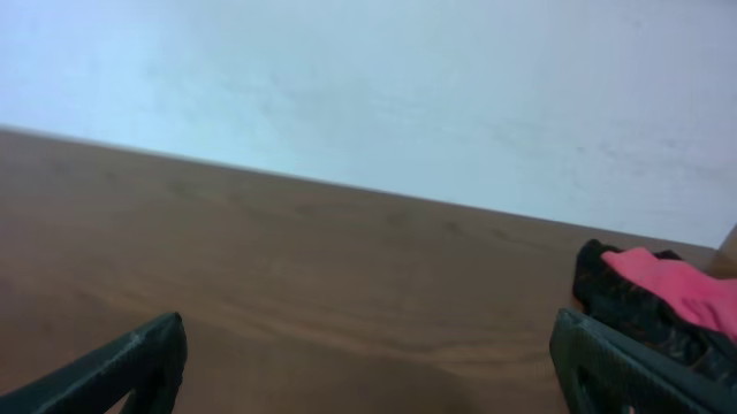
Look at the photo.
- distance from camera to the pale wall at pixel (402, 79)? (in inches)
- I'd estimate 22.1 inches.
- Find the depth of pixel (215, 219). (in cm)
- Somewhere near 50.0 centimetres.
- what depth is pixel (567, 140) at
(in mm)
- Estimated at 574 millimetres.
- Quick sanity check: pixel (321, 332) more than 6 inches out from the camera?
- yes
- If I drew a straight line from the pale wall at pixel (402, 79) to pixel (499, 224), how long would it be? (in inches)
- That's roughly 10.8 inches.
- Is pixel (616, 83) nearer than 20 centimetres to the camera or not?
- no
